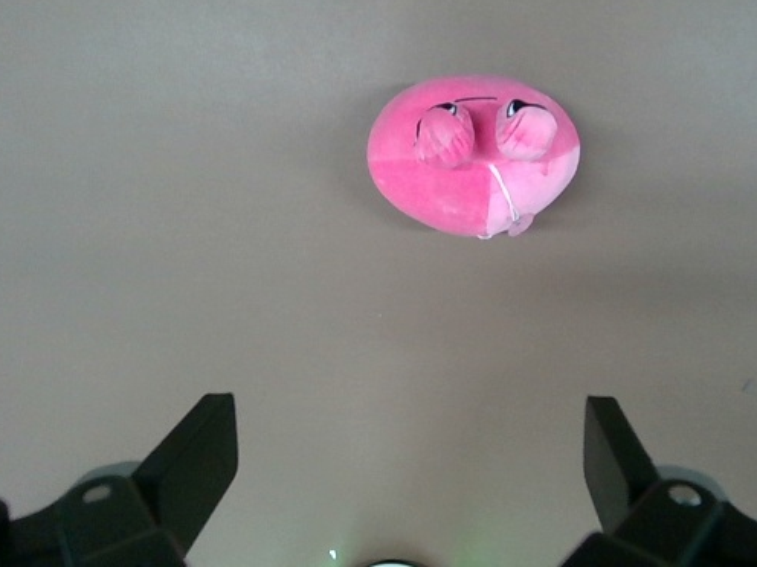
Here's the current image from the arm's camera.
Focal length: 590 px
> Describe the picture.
A pink plush toy lies on a plain greyish surface, with two black gripper fingers reaching in from the bottom corners.
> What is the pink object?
It is a stuffed plush toy with a face.
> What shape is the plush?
The plush is a rounded oval.
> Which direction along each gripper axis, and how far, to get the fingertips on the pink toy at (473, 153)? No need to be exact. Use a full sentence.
The end effector reaches the pink toy at (473, 153) with its fingertips after moving 3 cm right, 8 cm up and 32 cm forward.
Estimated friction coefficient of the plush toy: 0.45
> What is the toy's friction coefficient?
The toy's estimated friction coefficient is 0.45.
